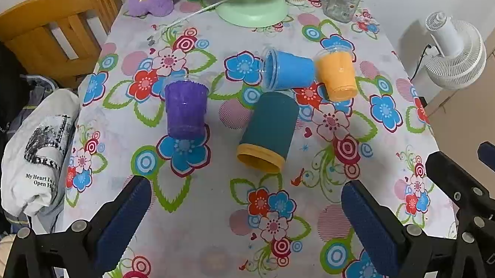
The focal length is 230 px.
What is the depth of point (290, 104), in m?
0.332
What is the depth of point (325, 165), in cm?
33.4
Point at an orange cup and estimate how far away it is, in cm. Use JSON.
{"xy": [337, 75], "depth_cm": 35.9}
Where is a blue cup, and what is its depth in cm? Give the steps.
Pixel: (289, 70)
Edges: (263, 70), (315, 72)
Apparent size = √((315 − 263)² + (72 − 70)²) = 52 px
True size ≈ 8.8 cm
Depth = focal length × true size ÷ apparent size = 230 × 8.8 ÷ 52 = 38.9 cm
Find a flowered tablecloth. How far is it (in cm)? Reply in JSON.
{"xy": [205, 243], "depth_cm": 27.3}
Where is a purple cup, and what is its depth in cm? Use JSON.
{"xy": [185, 109], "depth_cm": 31.0}
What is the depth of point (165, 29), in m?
0.473
